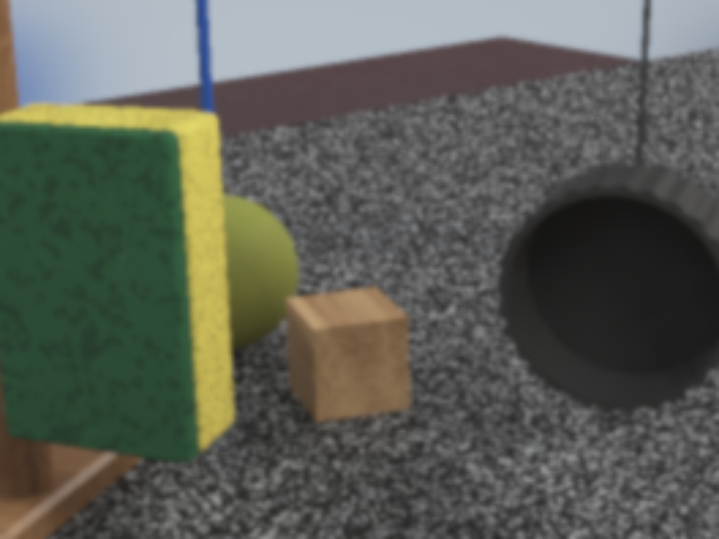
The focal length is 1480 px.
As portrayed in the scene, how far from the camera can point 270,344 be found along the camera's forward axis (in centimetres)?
58.3

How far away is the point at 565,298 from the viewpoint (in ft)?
1.163

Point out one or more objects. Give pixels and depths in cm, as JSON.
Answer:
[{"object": "cap", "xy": [625, 287], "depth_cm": 34.8}, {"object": "cube", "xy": [347, 352], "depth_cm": 50.7}]

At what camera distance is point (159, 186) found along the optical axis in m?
0.359

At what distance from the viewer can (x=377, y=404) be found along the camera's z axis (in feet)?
1.694

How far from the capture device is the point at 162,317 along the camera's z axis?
0.371m

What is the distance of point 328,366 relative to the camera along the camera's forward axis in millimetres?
506

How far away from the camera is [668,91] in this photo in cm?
103.4
